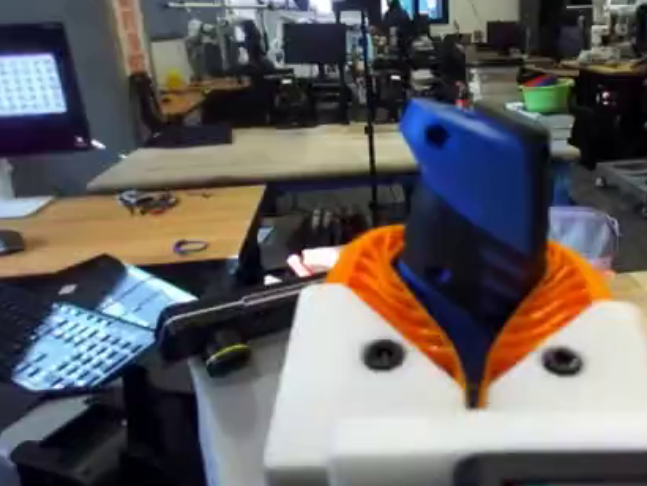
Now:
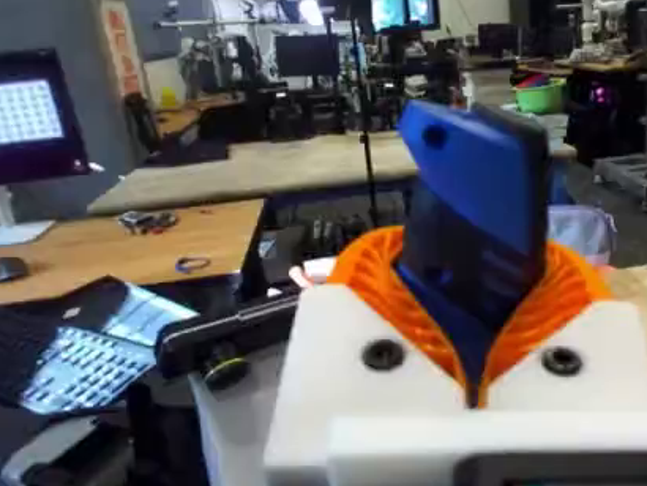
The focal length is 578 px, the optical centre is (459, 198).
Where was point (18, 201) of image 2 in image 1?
[17, 174]
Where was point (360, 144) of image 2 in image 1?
[364, 135]
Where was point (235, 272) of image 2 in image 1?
[233, 257]
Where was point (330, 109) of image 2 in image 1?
[335, 99]
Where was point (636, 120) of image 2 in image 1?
[641, 125]
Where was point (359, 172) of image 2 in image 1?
[361, 163]
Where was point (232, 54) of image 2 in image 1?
[239, 38]
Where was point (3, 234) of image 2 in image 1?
[1, 207]
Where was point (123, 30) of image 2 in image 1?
[131, 9]
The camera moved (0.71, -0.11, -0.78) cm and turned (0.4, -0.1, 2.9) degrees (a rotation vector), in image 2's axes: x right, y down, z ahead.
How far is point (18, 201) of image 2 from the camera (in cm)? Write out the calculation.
Match in image 1: (17, 174)
Lens distortion: small
With the camera's turn undone = (17, 174) rotated by (-0.4, 0.1, -2.9) degrees = (18, 200)
Parallax in y = 200 - 201 = -1 px, too small to triangulate
Depth by eye ≈ 217.5 cm
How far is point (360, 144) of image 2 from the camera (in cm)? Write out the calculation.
Match in image 1: (364, 135)
Lens distortion: small
With the camera's turn undone = (364, 135) rotated by (-0.4, 0.1, -2.9) degrees = (362, 144)
Parallax in x = 362 - 360 = 2 px, too small to triangulate
Depth by eye ≈ 261.2 cm
